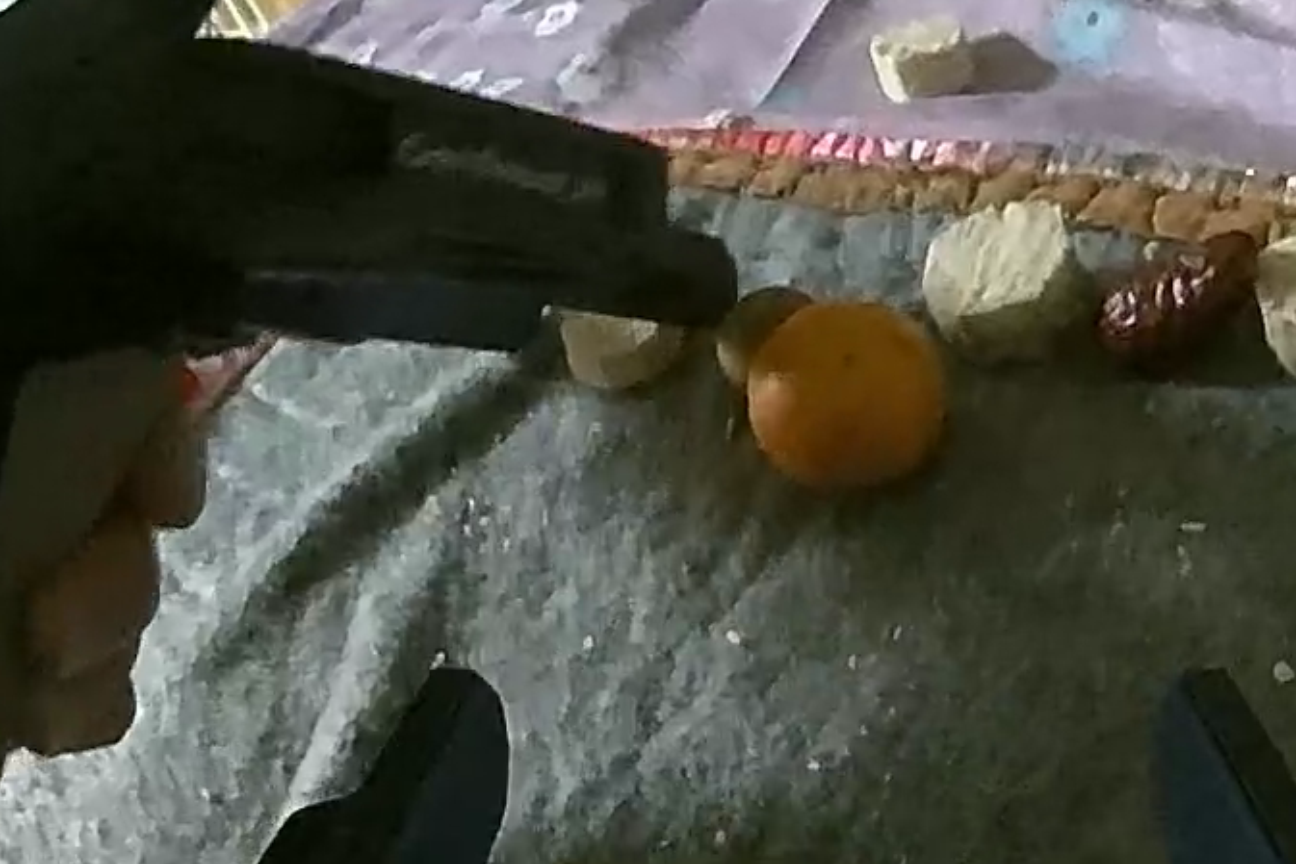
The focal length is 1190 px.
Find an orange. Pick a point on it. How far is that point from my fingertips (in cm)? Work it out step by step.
Where the fingertips would meet: pixel (821, 716), depth ≈ 12.9 cm
Orange: pixel (848, 389), depth ≈ 18.9 cm
Forward = object depth - fingertip depth = 18.9 - 12.9 = 6.0 cm
Right of the fingertips ≈ 0.5 cm
Down from the fingertips ≈ -3.6 cm
Total distance = √(forward² + right² + down²) = √(6.0² + 0.5² + (-3.6)²) = 7.0 cm
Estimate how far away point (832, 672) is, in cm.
18.0
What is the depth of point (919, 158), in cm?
25.8
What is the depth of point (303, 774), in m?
0.195
